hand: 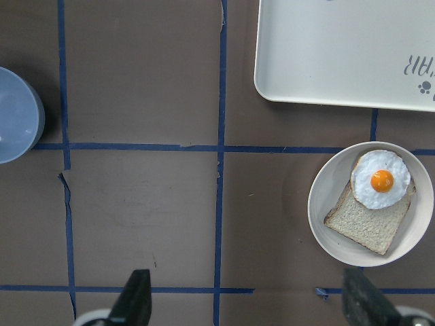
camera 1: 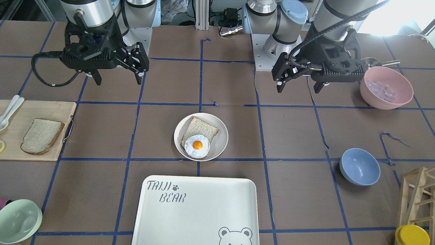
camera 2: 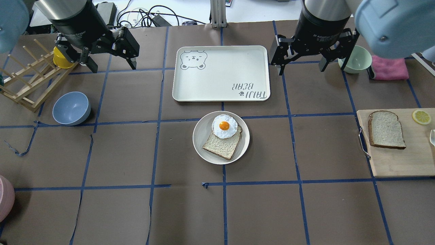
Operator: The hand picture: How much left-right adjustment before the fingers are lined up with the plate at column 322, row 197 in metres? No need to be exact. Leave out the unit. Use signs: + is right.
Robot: +0.15
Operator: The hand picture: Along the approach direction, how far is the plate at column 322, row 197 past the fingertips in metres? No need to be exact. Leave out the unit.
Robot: 0.34
